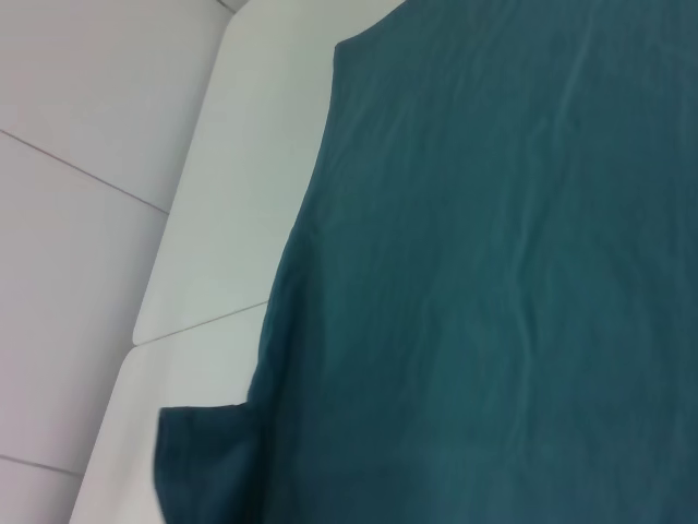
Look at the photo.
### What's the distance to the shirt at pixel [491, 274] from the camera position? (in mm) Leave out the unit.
426

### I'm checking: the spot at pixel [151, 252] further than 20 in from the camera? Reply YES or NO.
YES

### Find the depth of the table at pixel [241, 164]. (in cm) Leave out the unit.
81.8

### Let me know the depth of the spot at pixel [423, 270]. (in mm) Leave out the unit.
478

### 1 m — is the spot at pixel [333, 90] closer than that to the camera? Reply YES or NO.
YES

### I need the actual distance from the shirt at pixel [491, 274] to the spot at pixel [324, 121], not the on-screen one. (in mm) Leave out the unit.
332

